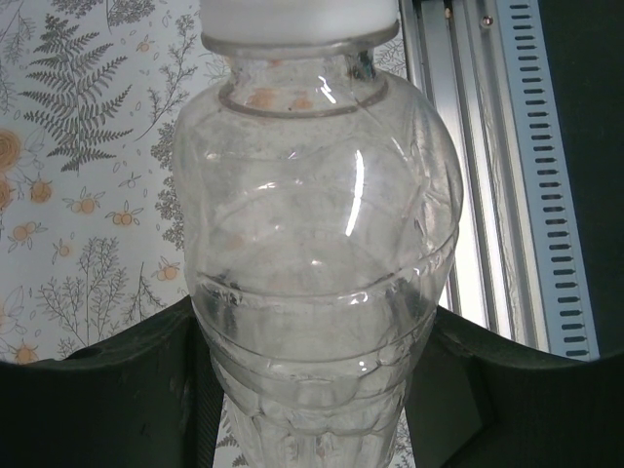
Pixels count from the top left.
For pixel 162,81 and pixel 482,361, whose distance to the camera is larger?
Pixel 162,81

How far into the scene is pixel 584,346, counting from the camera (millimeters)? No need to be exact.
About 312 mm

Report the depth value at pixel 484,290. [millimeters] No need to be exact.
About 320 mm

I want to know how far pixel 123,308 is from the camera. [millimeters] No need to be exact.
About 315 mm

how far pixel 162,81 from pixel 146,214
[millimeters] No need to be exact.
About 125 mm

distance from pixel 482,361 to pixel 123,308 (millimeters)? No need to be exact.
About 312 mm

